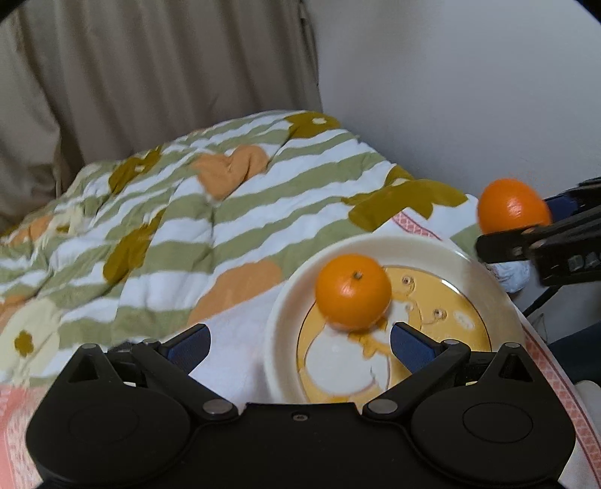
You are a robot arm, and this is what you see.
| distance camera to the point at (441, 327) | 0.210 m |
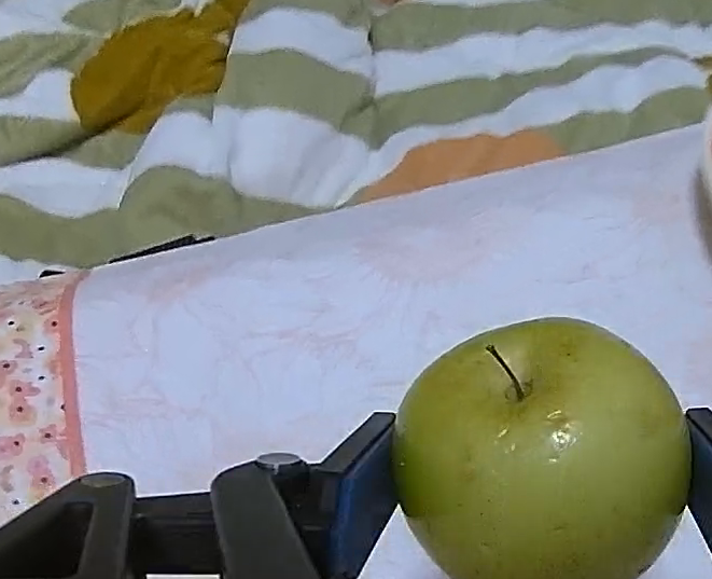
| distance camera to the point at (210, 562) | 0.109 m |
